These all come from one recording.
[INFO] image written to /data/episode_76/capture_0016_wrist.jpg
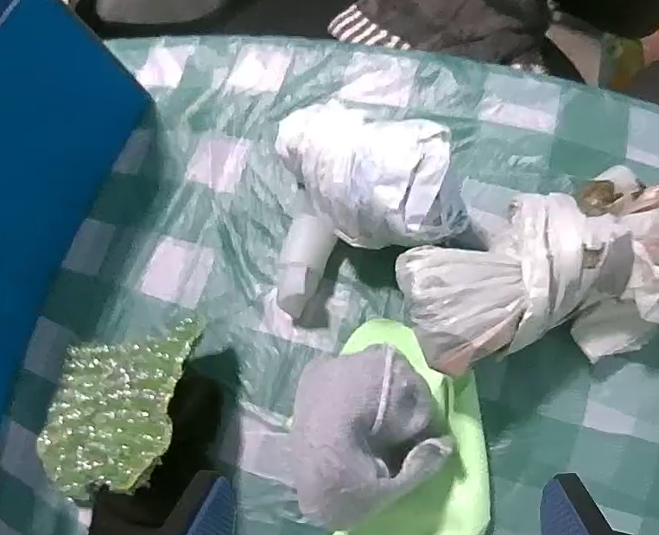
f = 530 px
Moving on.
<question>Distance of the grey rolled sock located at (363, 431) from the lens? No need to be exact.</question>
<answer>~15 centimetres</answer>
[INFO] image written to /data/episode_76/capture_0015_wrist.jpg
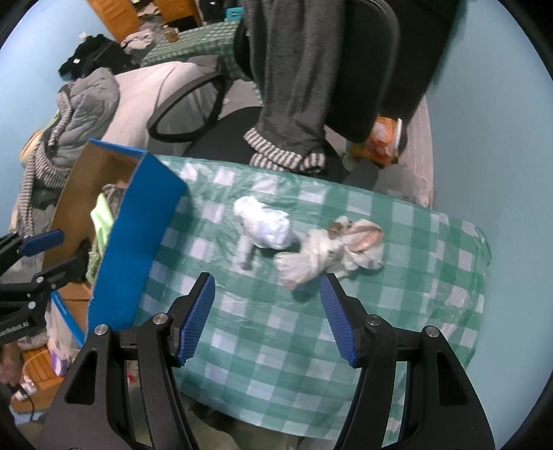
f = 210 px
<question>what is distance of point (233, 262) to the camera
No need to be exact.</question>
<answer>~29 centimetres</answer>
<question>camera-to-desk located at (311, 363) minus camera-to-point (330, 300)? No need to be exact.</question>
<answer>~14 centimetres</answer>
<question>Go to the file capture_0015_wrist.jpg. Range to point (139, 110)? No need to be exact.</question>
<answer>~80 centimetres</answer>
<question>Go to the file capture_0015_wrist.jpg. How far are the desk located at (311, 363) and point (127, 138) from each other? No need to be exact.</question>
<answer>~106 centimetres</answer>
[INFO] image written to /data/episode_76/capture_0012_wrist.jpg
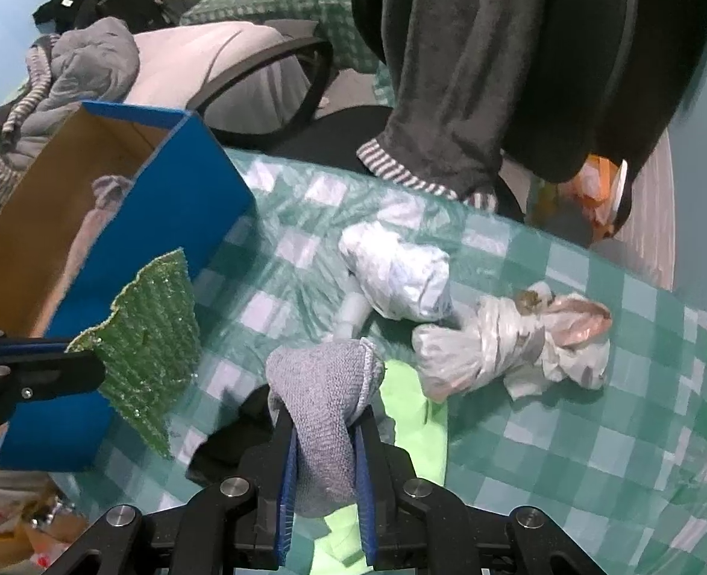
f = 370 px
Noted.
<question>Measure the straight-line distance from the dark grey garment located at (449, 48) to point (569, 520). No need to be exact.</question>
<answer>~55 centimetres</answer>
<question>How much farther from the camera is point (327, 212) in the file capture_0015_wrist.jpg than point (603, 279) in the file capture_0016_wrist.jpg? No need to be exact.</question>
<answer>12 centimetres</answer>
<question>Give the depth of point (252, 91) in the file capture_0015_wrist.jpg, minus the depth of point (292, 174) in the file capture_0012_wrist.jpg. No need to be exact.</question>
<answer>96 centimetres</answer>
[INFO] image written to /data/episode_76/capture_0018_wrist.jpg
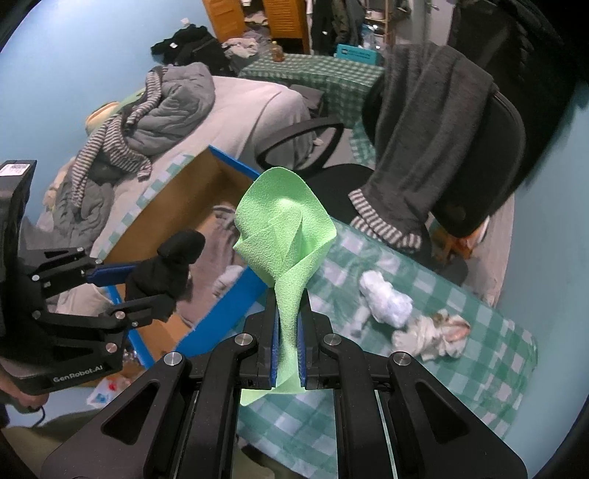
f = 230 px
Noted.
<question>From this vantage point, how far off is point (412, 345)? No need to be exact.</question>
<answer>~24 centimetres</answer>
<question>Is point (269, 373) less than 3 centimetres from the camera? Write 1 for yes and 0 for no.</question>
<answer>0</answer>
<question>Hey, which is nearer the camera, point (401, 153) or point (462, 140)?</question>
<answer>point (462, 140)</answer>
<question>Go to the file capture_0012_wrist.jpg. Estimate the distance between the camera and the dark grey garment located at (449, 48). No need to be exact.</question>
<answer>~43 centimetres</answer>
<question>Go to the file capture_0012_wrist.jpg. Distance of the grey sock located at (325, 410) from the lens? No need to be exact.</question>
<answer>~10 centimetres</answer>
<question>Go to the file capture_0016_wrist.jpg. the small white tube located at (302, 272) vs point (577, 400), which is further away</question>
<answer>the small white tube located at (302, 272)</answer>
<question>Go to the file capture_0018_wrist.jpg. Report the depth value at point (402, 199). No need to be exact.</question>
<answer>~56 centimetres</answer>
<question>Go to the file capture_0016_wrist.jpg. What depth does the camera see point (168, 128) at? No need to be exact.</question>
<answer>~28 centimetres</answer>
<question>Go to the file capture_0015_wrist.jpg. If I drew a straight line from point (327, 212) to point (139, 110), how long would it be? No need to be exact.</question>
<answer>~103 centimetres</answer>
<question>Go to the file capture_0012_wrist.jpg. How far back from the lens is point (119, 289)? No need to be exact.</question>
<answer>~23 centimetres</answer>
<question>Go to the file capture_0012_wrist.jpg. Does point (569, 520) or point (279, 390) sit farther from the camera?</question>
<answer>point (569, 520)</answer>
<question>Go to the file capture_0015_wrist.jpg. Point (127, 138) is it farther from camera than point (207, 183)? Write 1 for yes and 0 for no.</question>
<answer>1</answer>
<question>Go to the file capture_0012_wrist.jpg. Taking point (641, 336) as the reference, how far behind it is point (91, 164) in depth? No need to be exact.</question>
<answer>~12 centimetres</answer>
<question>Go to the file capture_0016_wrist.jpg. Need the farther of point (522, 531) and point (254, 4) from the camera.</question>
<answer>point (254, 4)</answer>
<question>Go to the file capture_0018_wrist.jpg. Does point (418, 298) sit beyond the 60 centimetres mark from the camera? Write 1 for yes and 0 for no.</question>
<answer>0</answer>
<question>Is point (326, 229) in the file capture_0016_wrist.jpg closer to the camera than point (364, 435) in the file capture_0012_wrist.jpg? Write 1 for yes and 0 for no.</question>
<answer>0</answer>
